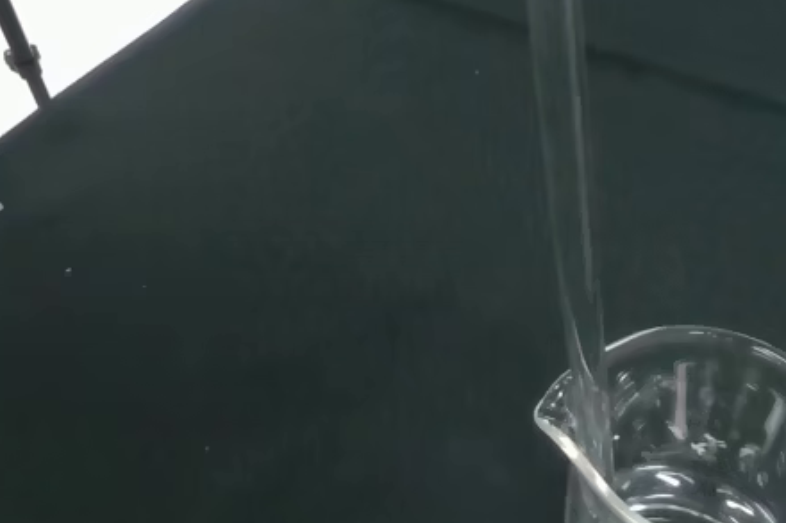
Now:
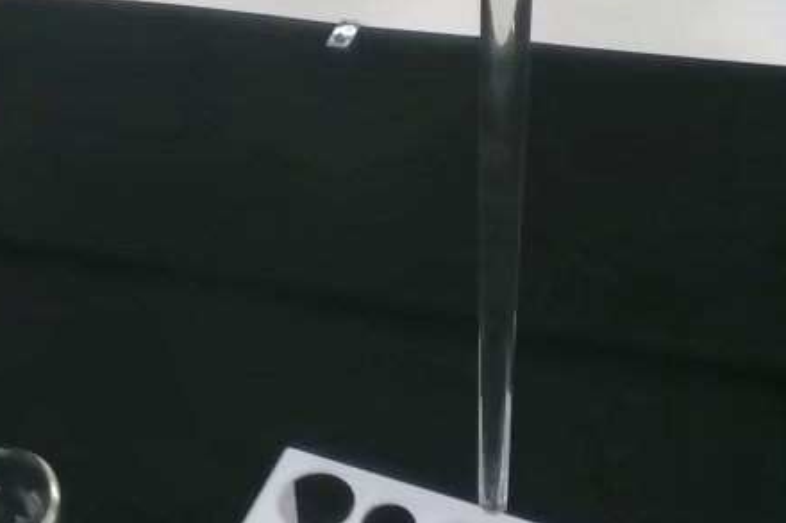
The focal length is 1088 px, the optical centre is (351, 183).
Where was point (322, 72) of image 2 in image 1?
out of view
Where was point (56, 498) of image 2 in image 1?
out of view
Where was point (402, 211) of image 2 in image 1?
out of view
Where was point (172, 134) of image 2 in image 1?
out of view
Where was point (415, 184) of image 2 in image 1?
out of view
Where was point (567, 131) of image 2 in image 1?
out of view
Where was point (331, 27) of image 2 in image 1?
out of view
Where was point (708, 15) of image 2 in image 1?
out of view
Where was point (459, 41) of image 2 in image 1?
out of view
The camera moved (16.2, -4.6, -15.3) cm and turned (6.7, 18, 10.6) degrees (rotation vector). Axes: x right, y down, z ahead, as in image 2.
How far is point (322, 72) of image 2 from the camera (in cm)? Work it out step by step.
In image 1: out of view, so can't triangulate
Depth ≈ 88.0 cm
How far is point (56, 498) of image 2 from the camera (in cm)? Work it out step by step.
In image 1: out of view, so can't triangulate
Depth ≈ 43.1 cm
